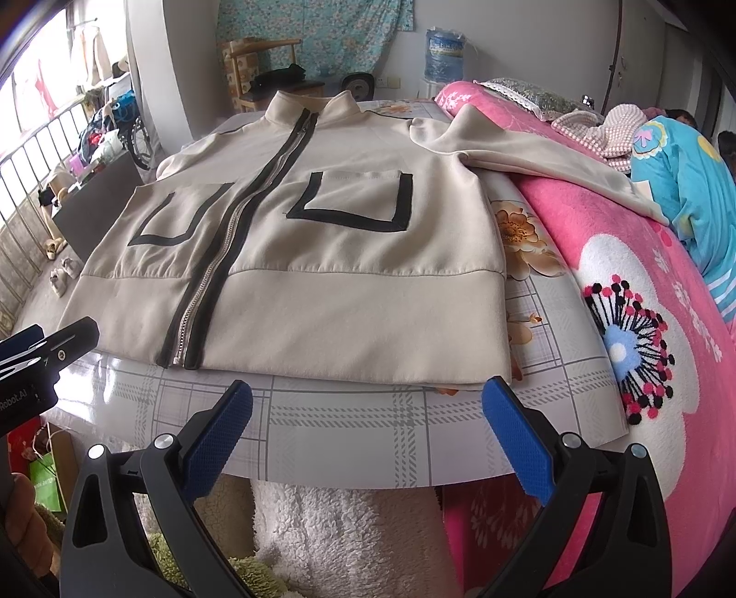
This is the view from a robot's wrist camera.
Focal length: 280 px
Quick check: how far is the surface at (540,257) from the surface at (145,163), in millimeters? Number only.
2319
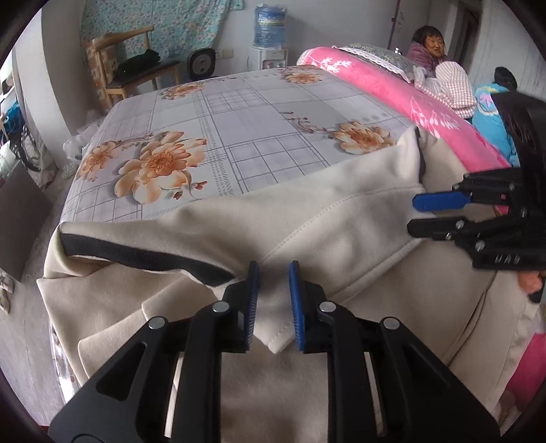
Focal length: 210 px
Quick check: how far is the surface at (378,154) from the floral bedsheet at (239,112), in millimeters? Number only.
213
